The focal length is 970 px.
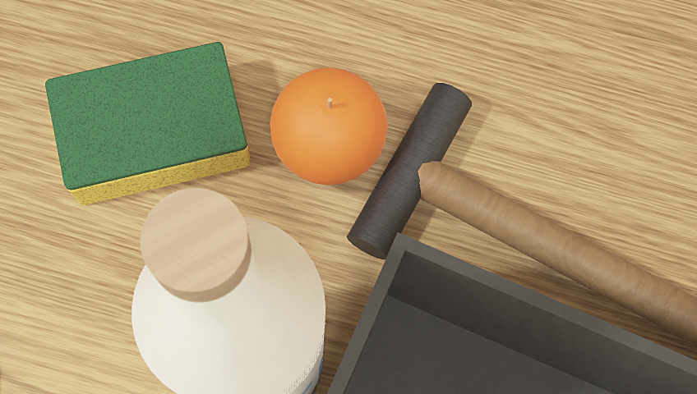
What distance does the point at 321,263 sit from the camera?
1.901 ft

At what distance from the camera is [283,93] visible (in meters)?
0.56

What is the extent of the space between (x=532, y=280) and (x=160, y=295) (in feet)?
0.97

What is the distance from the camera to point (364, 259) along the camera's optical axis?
58.1cm

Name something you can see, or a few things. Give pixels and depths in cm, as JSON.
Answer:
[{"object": "bottle", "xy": [226, 301], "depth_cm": 29.6}, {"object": "hammer", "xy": [503, 219], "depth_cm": 56.5}, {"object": "sponge", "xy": [146, 123], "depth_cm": 56.0}]

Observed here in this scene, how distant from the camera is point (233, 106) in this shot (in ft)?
1.85

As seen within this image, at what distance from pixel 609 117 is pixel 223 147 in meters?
0.24

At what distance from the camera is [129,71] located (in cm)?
56.8

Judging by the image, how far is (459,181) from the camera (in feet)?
1.87

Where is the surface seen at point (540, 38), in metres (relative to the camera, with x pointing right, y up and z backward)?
(0.123, 0.102, -0.625)

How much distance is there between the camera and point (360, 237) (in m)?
0.56

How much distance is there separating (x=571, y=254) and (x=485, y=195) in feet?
0.20

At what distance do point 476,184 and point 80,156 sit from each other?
0.749 ft

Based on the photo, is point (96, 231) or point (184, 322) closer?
point (184, 322)

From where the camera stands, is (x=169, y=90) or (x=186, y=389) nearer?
(x=186, y=389)

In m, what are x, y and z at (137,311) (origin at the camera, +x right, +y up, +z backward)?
(-0.081, -0.044, -0.373)

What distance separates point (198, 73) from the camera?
1.868 feet

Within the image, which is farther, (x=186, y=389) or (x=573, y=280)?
(x=573, y=280)
